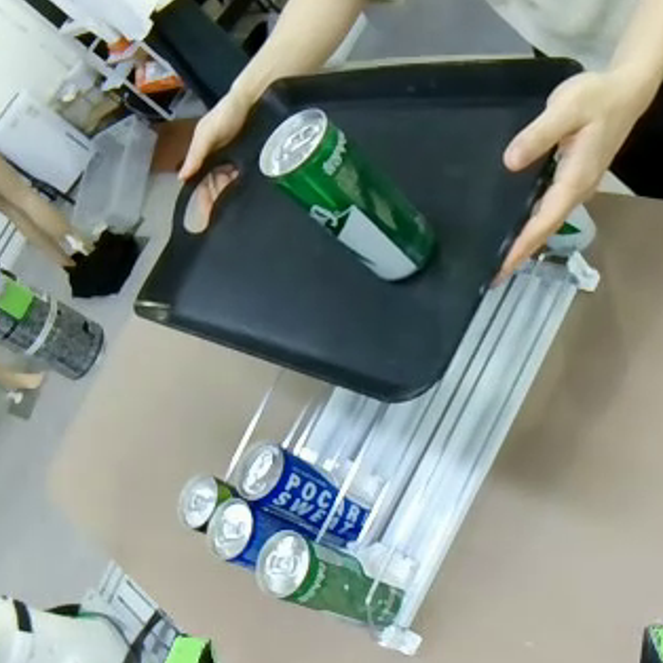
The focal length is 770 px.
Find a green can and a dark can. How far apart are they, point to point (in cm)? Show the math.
Green can: pixel (311, 157), depth: about 45.3 cm
Dark can: pixel (273, 478), depth: about 60.3 cm
Offset in the image plane: about 21.7 cm
Depth offset = 60.3 - 45.3 = 15.0 cm
Straight-line distance = sqrt(offset in the image plane^2 + depth offset^2) = sqrt(21.7^2 + 15.0^2) = 26.4 cm
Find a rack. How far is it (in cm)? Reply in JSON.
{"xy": [414, 457], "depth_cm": 71.1}
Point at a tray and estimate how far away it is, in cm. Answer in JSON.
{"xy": [260, 283], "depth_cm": 64.4}
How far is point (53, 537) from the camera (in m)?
2.551
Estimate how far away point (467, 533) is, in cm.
65.5
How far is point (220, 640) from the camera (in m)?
0.755
